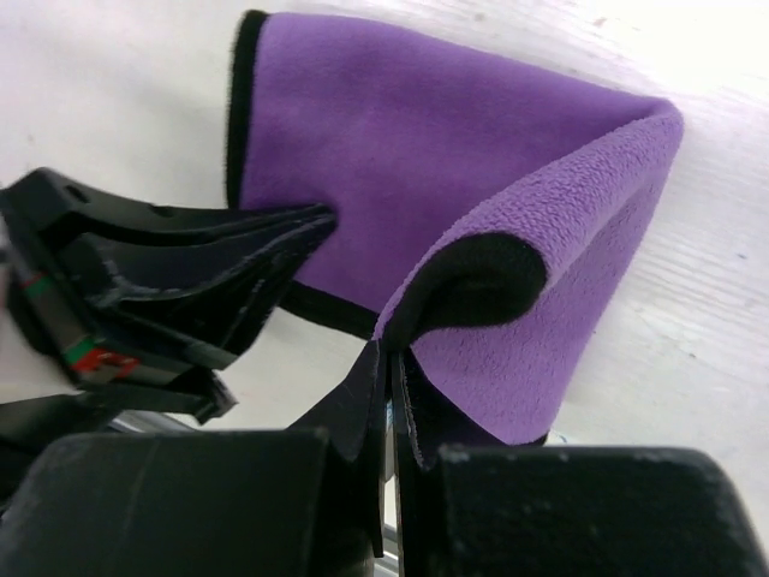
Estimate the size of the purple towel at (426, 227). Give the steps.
Physical size: about 18.1 cm
Edge pixels: (228, 173), (617, 280)
Size in pixels = sqrt((617 - 228)^2 + (280 - 173)^2) = 403 px
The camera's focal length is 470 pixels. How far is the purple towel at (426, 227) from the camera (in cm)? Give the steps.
Distance = focal length * physical size / size in pixels = 470 * 18.1 / 403 = 21.1 cm
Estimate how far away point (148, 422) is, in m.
0.333
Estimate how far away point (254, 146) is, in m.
0.213
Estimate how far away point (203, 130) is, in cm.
23.8
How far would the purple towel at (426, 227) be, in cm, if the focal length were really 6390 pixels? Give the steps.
Distance = focal length * physical size / size in pixels = 6390 * 18.1 / 403 = 287.0 cm
